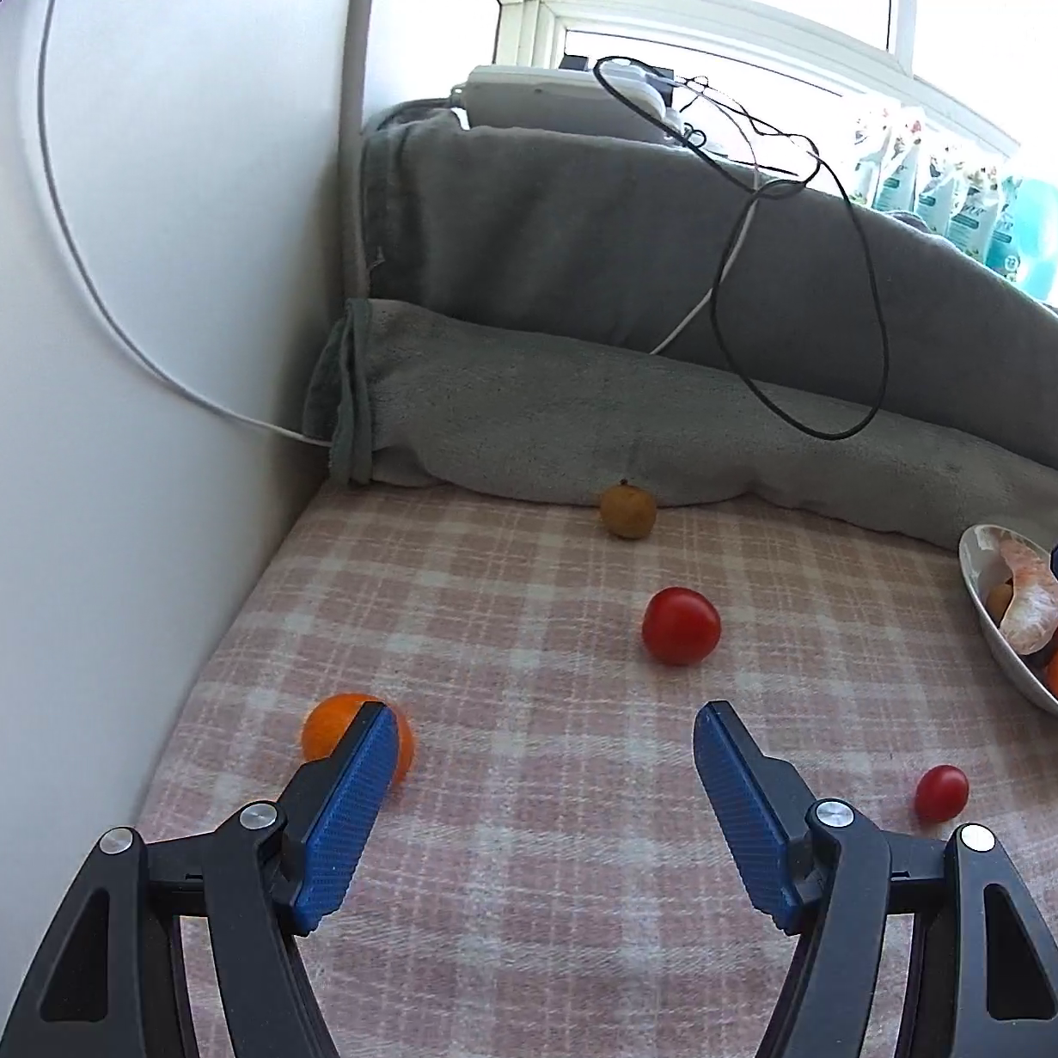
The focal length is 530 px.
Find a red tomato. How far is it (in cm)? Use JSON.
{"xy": [678, 622], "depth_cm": 20.6}
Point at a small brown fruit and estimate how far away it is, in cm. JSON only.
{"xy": [626, 506], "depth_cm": 26.1}
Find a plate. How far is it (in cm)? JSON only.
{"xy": [979, 548], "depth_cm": 26.5}
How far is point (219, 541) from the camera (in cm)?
20.7
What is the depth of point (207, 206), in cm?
13.9
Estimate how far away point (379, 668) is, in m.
0.201
